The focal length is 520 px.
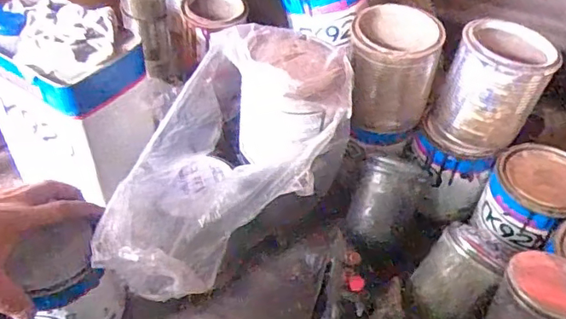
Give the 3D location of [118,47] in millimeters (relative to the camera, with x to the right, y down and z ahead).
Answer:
(-161, -110, 507)

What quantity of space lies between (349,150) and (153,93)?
26.1 cm

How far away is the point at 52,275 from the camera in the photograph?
0.452m

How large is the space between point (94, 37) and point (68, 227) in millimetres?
184

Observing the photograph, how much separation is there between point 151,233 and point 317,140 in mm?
184

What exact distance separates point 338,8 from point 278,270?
1.050ft

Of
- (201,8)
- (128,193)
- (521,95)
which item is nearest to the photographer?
(128,193)

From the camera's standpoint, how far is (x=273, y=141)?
533 millimetres

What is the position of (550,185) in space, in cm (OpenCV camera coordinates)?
(28.9, 2.8, 56.0)

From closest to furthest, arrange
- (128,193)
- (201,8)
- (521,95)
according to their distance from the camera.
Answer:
(128,193) < (521,95) < (201,8)

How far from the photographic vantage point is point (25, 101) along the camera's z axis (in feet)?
1.738

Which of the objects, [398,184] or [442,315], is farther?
[398,184]

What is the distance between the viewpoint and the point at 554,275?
1.521 ft

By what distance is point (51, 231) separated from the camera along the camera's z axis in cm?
46.1

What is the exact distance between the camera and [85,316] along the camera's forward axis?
1.629ft

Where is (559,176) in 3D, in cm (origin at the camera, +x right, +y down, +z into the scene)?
(30.2, 1.9, 56.6)

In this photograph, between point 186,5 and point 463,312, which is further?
point 186,5

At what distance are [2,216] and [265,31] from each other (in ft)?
0.953

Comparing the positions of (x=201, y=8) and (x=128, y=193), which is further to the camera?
(x=201, y=8)

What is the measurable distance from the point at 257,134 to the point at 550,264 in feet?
0.997

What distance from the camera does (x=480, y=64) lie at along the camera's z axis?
530 mm

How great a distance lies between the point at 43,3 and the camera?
53.8 centimetres

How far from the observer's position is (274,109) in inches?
19.37
